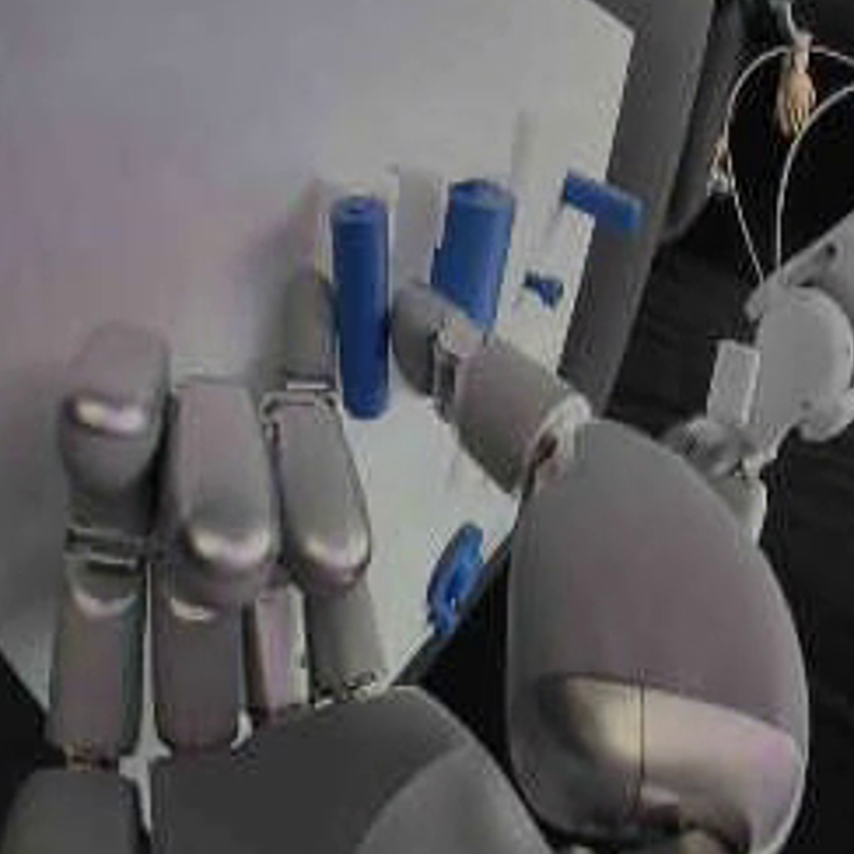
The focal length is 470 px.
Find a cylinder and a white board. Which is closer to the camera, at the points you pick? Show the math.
Cylinder: pixel (470, 257), depth ≈ 14.9 cm
White board: pixel (33, 89), depth ≈ 6.2 cm
Compare the depths: 6.2 < 14.9
Closer to the camera: white board
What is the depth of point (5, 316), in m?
0.07
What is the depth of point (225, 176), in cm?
10.1
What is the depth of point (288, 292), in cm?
12.7
